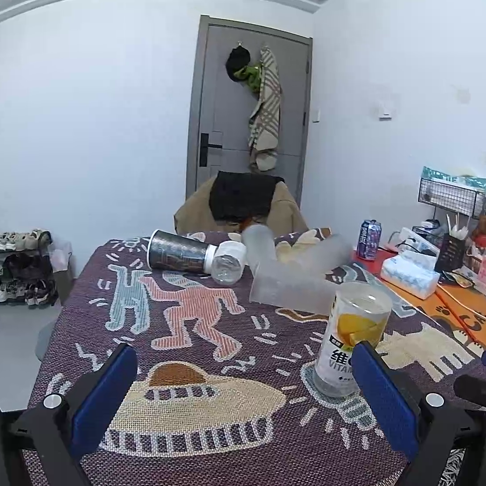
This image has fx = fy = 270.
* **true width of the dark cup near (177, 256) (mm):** 72
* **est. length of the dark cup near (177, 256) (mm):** 134
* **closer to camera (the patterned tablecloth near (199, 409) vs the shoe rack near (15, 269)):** patterned tablecloth
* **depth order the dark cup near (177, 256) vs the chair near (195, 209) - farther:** chair
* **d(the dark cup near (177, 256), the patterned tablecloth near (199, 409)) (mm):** 343
